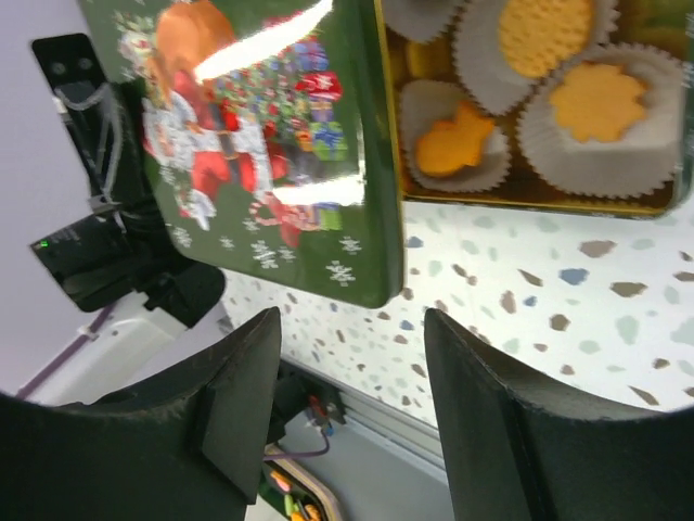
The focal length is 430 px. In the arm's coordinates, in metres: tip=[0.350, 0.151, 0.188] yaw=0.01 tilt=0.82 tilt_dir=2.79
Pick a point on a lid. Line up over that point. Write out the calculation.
Lid: pixel (273, 179)
Going straight down, the gripper lands at: (545, 189)
Gap right in the picture ≈ -0.078 m
Gap up in the picture ≈ 0.019 m
Picture right, in the arm's axes = (cos(yaw), sin(yaw)) = (cos(0.01), sin(0.01)) = (1.000, 0.010)
Picture up, in the arm's axes = (-sin(yaw), cos(yaw)) = (-0.010, 1.000)
Move = gap right × picture right + gap up × picture up = -0.078 × (1.000, 0.010) + 0.019 × (-0.010, 1.000) = (-0.078, 0.018) m
New position = tip + move = (0.350, 0.151) + (-0.078, 0.018) = (0.272, 0.169) m
Length of the move = √((-0.078)² + 0.018²) = 0.080 m
Already lined up (within 0.02 m)? 0.080 ≥ 0.02, so no
